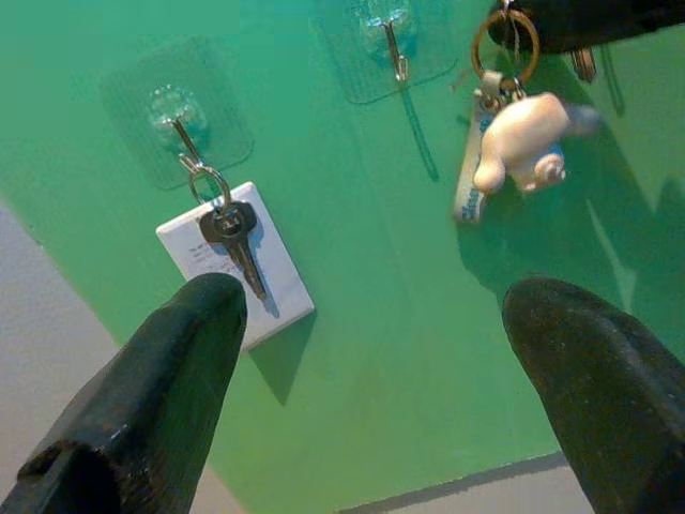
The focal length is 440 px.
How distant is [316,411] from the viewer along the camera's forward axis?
0.909 feet

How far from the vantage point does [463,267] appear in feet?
0.77

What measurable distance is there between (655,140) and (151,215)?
247 millimetres

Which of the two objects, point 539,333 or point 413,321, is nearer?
point 539,333

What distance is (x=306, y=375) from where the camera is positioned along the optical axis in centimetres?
26.1

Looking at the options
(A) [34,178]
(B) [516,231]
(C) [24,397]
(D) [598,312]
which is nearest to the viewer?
(D) [598,312]

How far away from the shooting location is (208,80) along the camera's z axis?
7.15 inches

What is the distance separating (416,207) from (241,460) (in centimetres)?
20.9

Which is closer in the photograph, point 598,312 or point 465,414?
point 598,312

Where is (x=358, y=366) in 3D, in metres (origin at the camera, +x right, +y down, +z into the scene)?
(0.007, 0.062, 0.262)

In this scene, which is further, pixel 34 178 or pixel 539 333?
pixel 34 178

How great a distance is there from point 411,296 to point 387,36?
0.13m

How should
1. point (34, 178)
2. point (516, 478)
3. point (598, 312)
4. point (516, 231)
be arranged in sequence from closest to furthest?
point (598, 312) < point (34, 178) < point (516, 231) < point (516, 478)

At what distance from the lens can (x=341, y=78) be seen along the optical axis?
18.7 cm

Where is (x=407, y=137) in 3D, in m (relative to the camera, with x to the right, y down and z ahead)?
(0.028, -0.058, 0.201)

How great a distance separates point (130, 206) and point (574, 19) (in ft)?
0.64

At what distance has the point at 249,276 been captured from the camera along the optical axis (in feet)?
0.70

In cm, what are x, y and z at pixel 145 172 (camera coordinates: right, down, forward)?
(-9.1, -4.1, 19.6)

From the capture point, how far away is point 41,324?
0.24m

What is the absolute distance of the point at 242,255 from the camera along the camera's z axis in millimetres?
210

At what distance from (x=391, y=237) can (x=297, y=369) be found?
99 mm

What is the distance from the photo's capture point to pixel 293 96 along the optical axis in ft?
0.62

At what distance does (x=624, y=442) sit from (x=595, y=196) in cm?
18.8
